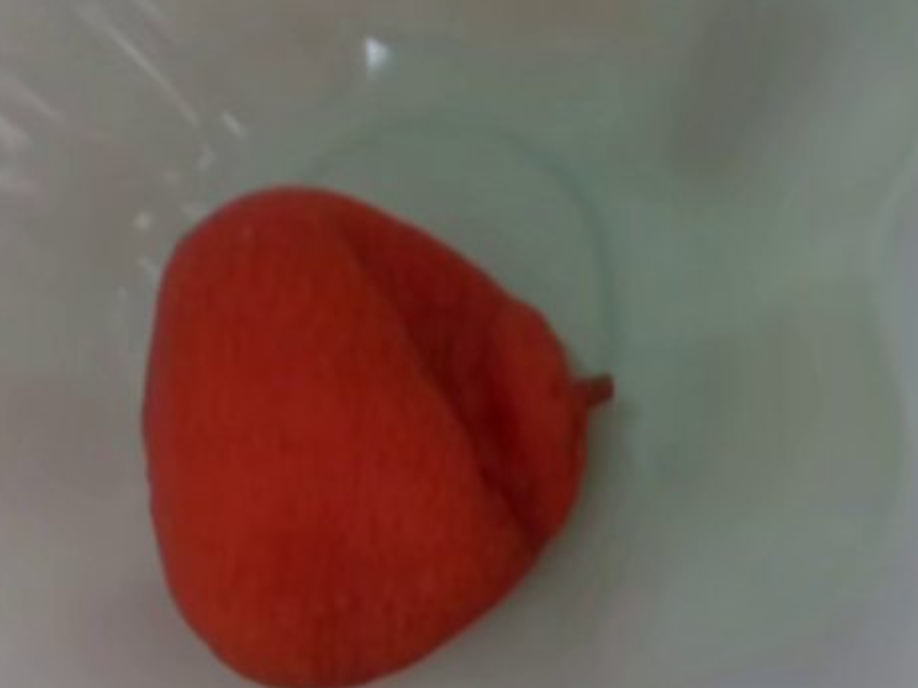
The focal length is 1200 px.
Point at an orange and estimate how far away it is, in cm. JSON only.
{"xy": [349, 430], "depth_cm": 18.9}
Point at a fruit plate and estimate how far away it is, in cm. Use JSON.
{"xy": [796, 204], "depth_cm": 21.1}
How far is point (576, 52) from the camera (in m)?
0.259
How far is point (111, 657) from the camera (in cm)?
23.3
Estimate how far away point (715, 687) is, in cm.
22.4
